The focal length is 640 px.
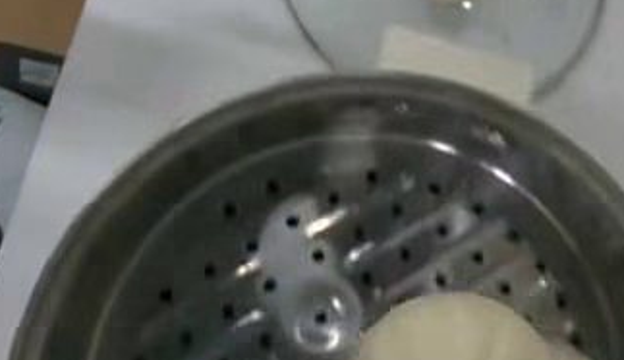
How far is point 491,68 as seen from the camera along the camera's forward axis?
0.31 metres

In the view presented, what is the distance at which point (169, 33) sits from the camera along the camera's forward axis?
55.3 cm

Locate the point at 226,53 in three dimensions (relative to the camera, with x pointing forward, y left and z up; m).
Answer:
(0.546, 0.064, 0.099)

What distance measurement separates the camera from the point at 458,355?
0.22 m

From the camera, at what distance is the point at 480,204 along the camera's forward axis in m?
0.35

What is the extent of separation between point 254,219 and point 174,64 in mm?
236

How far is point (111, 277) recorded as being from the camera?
332 mm

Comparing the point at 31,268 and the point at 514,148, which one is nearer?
the point at 514,148

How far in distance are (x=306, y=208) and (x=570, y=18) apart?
1.044ft

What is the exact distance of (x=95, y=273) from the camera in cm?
31.4

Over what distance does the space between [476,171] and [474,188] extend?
0.48 inches

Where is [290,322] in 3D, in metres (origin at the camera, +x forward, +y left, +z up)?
(0.338, 0.011, -0.075)

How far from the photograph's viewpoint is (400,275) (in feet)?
1.12

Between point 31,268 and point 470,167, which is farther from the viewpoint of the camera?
point 31,268

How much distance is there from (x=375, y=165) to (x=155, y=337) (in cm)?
14.6

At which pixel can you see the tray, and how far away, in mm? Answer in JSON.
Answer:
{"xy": [238, 349], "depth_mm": 335}

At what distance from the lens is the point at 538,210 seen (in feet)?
1.08

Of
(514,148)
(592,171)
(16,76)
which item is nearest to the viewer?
(592,171)
